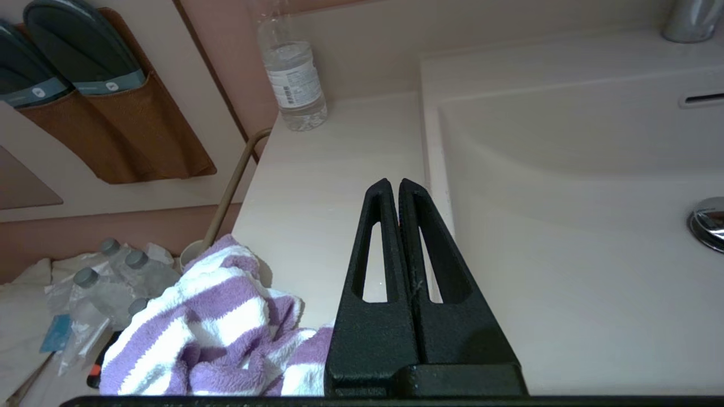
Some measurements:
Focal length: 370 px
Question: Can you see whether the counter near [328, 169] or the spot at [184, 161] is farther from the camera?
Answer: spot at [184, 161]

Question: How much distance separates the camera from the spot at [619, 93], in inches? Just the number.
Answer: 15.8

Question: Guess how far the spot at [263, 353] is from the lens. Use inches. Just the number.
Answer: 10.6

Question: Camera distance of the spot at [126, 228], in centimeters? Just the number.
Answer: 91.5

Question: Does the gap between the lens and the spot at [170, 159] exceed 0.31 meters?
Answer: Yes.

